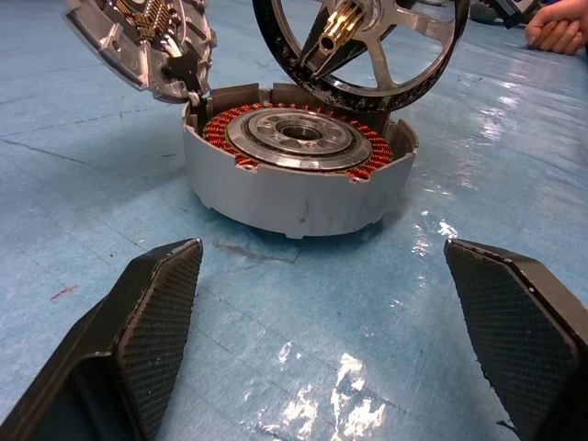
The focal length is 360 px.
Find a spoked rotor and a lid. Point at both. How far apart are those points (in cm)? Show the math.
Spoked rotor: at (350, 28), depth ≈ 15.1 cm
Lid: at (156, 43), depth ≈ 13.8 cm
Offset across the image ≈ 7.8 cm
Depth offset = 15.1 − 13.8 = 1.3 cm
Distance = √(offset across the image² + depth offset²) = √(7.8² + 1.3²) = 7.9 cm
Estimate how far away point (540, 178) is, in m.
0.208
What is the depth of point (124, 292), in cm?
7.0
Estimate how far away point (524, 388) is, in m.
0.069
